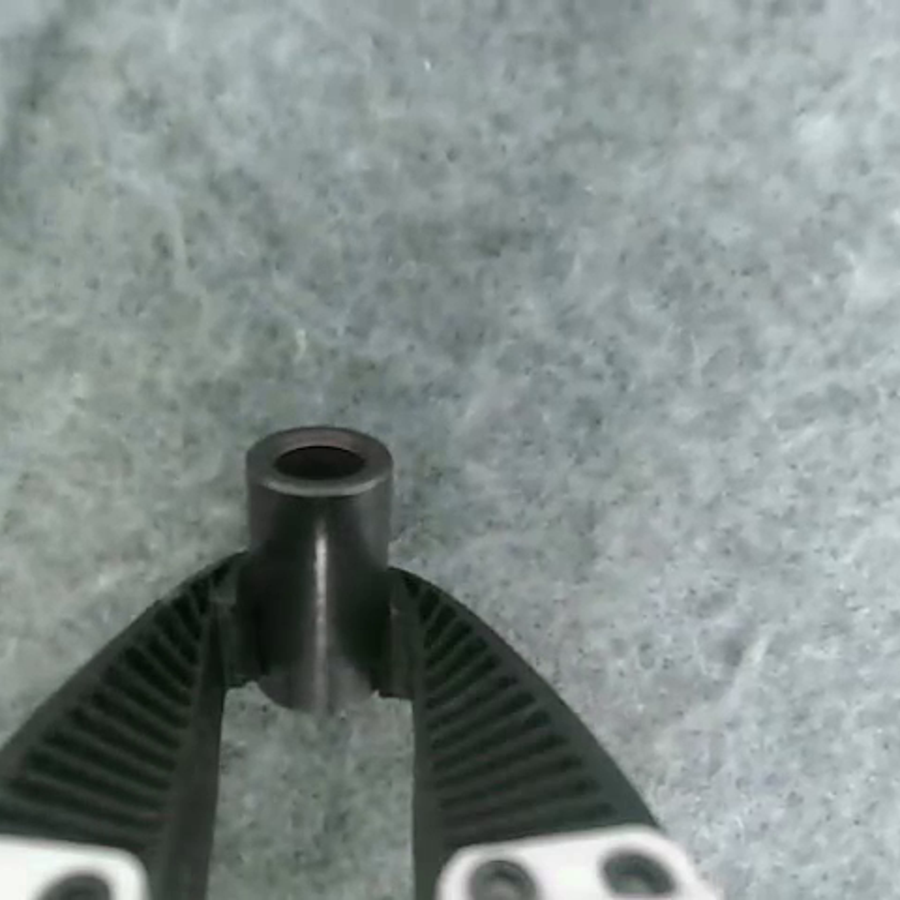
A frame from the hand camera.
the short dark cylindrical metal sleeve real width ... 1.9 cm
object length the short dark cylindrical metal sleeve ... 4.0 cm
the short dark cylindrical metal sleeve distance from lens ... 10.6 cm
